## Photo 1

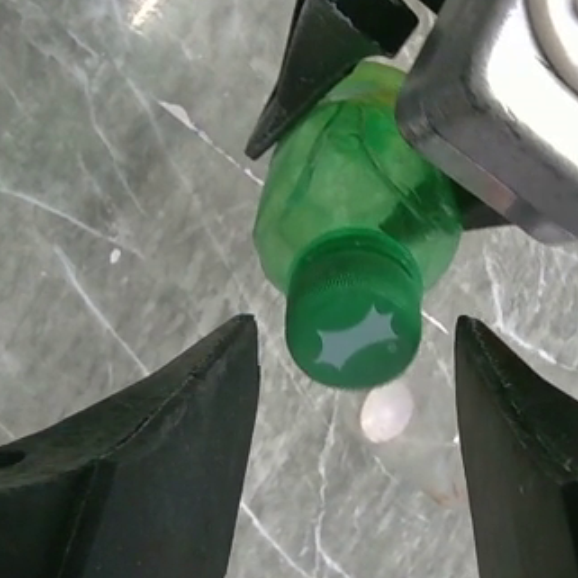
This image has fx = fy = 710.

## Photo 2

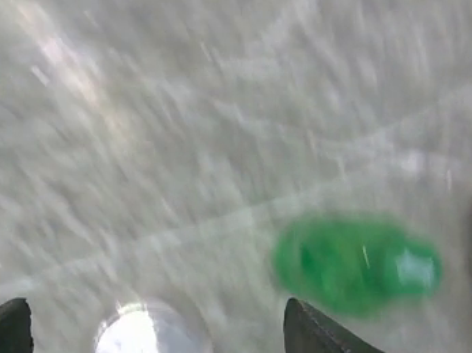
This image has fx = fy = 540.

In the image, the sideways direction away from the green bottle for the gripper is left.
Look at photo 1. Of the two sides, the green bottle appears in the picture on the right.
